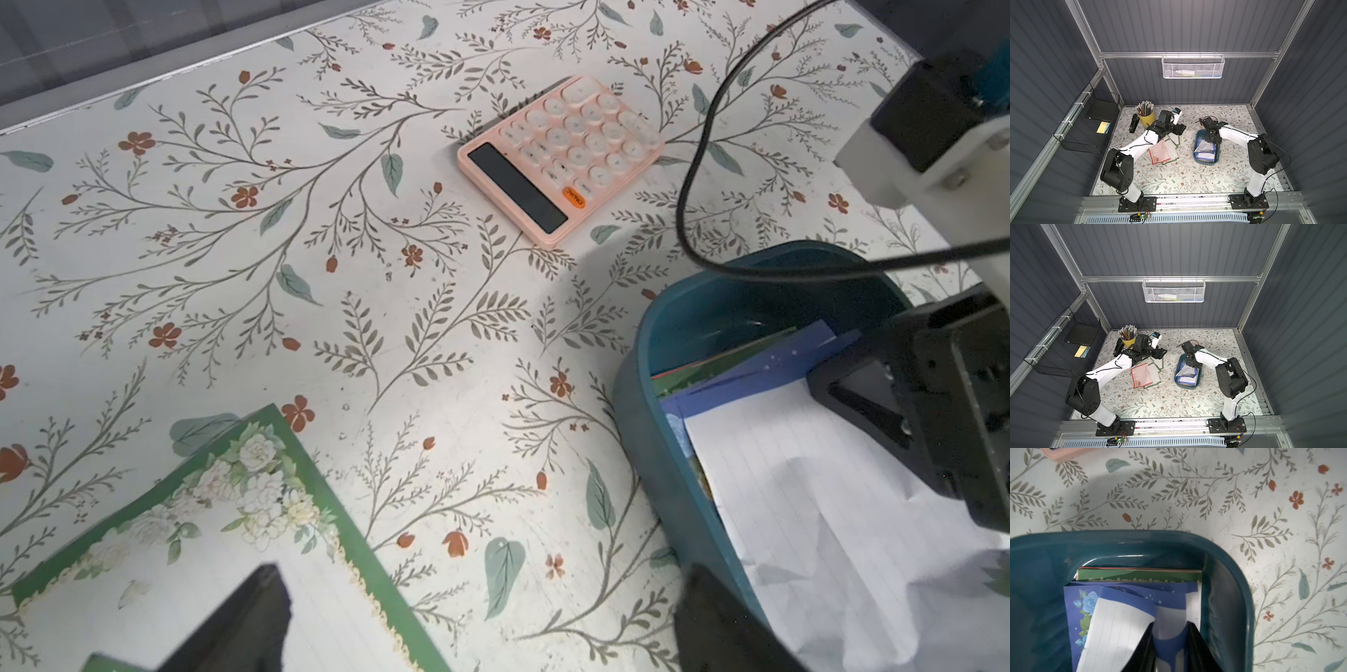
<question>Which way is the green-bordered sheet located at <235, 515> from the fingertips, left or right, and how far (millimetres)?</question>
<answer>113 mm left</answer>
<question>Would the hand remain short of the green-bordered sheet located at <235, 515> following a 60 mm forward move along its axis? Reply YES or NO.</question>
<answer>YES</answer>
